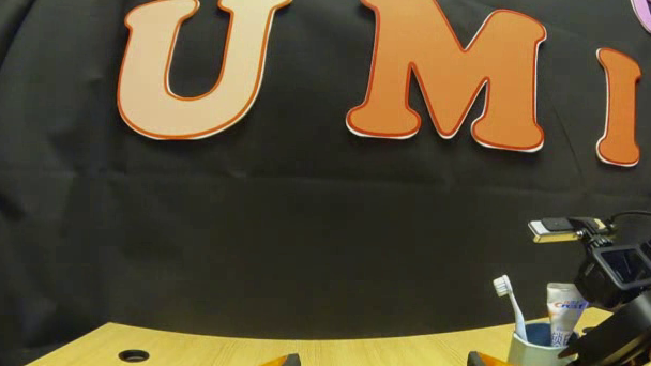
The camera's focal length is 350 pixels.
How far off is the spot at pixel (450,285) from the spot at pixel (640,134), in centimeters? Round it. 68
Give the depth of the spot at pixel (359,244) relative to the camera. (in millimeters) 567
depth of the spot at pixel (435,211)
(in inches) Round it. 22
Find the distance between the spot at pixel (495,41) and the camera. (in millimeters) 552
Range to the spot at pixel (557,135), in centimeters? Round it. 57
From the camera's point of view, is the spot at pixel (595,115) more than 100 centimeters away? no
